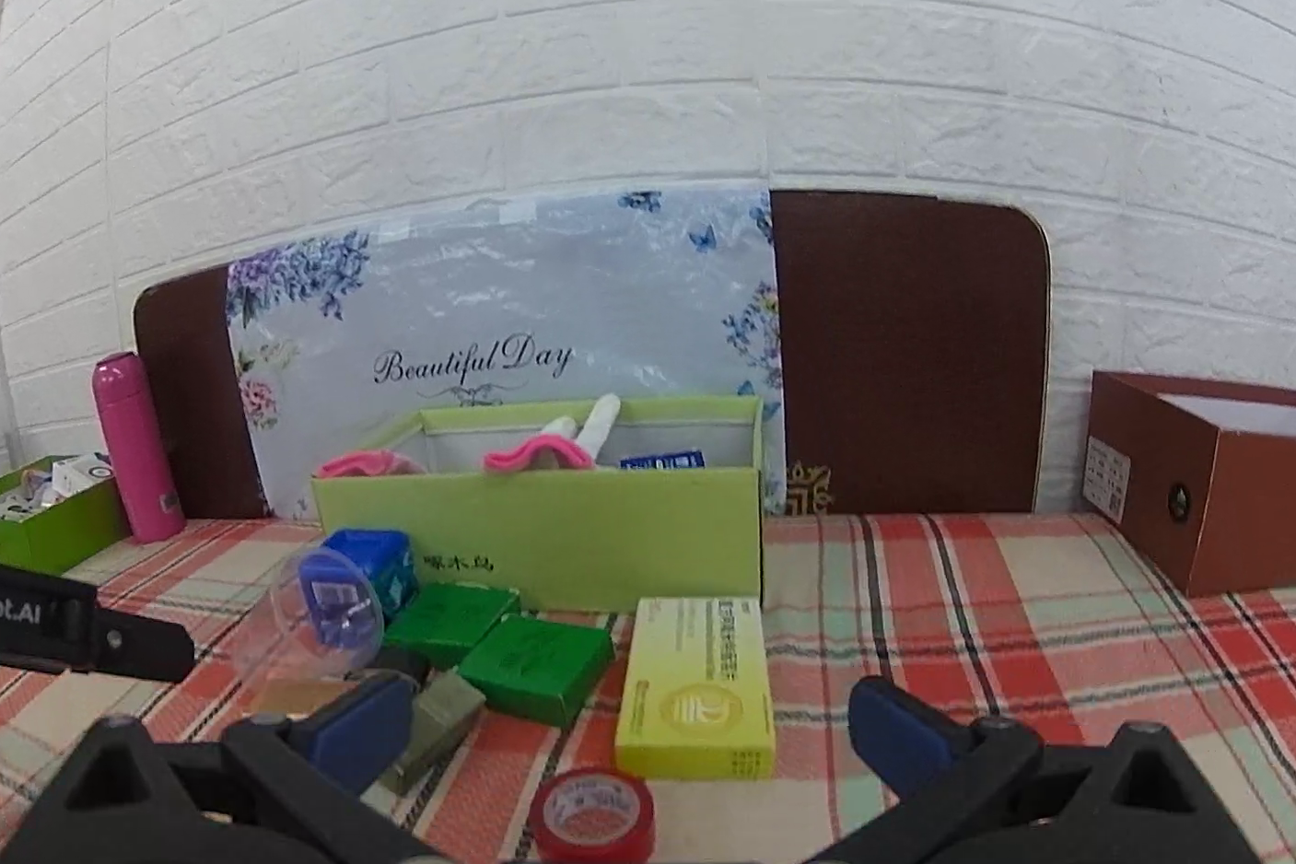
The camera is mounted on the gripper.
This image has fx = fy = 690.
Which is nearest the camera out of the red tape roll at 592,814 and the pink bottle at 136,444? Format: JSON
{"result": "red tape roll"}

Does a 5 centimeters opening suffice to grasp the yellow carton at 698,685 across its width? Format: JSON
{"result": false}

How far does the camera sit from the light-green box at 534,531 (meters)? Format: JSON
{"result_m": 0.388}

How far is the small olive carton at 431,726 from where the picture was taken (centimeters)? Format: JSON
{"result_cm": 28.4}

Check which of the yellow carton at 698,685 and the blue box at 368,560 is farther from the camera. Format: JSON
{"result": "blue box"}

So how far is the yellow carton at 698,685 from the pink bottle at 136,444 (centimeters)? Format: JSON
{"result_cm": 60.6}

